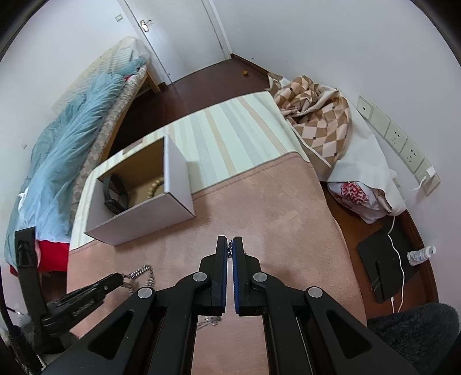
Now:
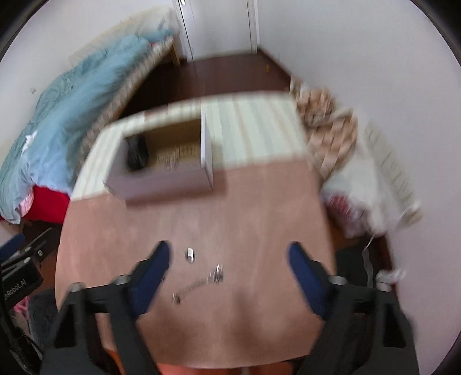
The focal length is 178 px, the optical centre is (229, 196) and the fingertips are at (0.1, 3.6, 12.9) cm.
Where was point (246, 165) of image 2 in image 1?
[228, 179]
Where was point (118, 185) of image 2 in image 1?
[96, 232]
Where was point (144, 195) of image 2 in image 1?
[126, 236]
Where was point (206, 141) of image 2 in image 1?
[172, 165]
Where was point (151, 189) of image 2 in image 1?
[129, 229]
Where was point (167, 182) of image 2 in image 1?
[140, 219]
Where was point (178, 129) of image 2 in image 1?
[146, 158]
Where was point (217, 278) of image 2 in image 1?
[213, 317]
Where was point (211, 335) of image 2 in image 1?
out of view
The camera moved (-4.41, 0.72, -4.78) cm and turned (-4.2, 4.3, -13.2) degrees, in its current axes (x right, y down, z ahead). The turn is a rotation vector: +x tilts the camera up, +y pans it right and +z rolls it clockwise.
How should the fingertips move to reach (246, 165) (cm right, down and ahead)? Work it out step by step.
Same point in image 1: (228, 179)
Lens distortion: small
With the camera's turn undone = (228, 179) rotated by (4.2, -4.3, 13.2) degrees = (220, 164)
Shift in x = 220 - 246 = -26 px
Pixels from centre = 220 - 229 = -9 px
Depth = (focal length * move right - pixels from centre * move ahead) / shift = (178 * (-4.41) - (-9) * (-4.78)) / (-26) = (-784.98 - 43.02) / (-26) = -828 / (-26) = 31.8 cm
Right of the camera = (x - centre x) * depth / focal length = (246 - 229) * 31.8 / 178 = 3.0 cm
Down from the camera = (y - centre y) * depth / focal length = (165 - 196) * 31.8 / 178 = -5.5 cm
From the fingertips = (right, down, depth) - fingertips = (3.0, -5.5, 31.8) - (0.1, 3.6, 12.9) = (2.9, -9.1, 18.9) cm
Between the fingers? no
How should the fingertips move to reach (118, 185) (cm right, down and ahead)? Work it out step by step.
Same point in image 1: (96, 232)
Lens distortion: too large to triangulate
Depth by eye ~ 25.4 cm
Right of the camera ~ -18.4 cm
Down from the camera ~ -1.8 cm
From the fingertips = (right, down, depth) - fingertips = (-18.4, -1.8, 25.4) - (0.1, 3.6, 12.9) = (-18.5, -5.4, 12.5) cm
Between the fingers? no
